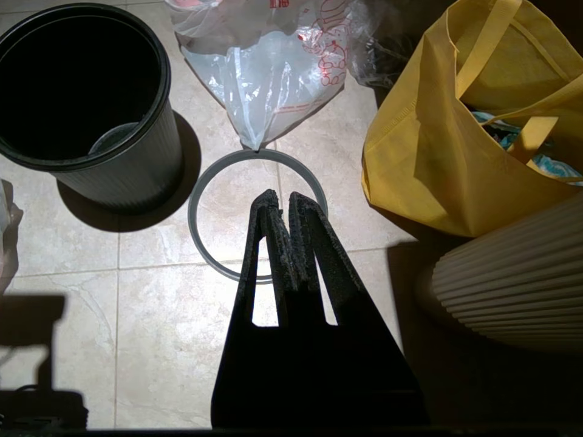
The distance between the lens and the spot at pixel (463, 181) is 53 centimeters.
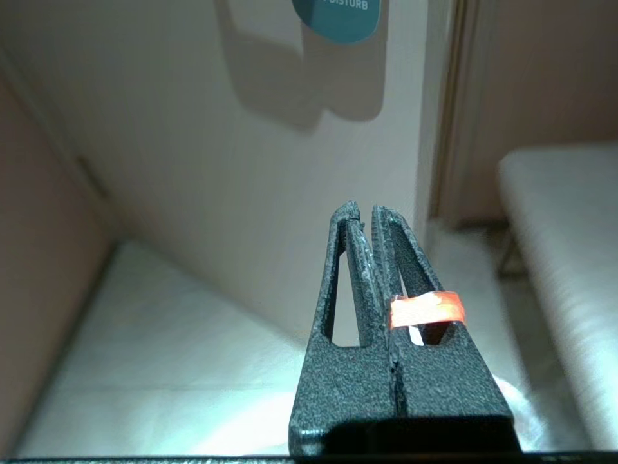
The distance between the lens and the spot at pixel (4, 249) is 111 centimeters.
